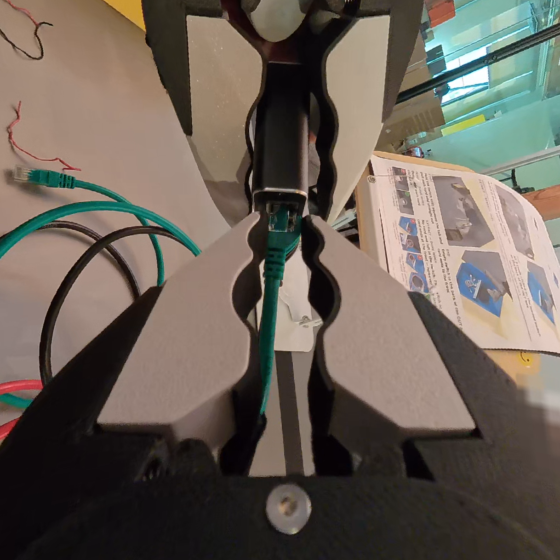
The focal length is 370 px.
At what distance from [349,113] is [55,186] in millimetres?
249

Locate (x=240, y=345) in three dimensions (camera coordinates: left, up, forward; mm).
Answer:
(8, -14, 80)

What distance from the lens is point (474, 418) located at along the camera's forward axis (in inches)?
2.62

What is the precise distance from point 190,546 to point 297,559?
0.01 m

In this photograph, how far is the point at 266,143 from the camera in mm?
139

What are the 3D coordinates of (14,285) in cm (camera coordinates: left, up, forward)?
(18.7, -0.3, 26.6)

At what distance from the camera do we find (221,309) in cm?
8.9

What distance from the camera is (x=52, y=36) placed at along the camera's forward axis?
1.066 feet

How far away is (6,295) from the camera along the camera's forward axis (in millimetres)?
261

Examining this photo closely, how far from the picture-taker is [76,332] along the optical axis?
29.8 centimetres

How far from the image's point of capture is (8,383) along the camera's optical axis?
9.18 inches

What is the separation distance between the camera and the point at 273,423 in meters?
0.50

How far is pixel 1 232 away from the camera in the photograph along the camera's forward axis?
26.5cm

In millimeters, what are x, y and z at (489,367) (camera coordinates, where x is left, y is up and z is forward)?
(-42, -17, 76)
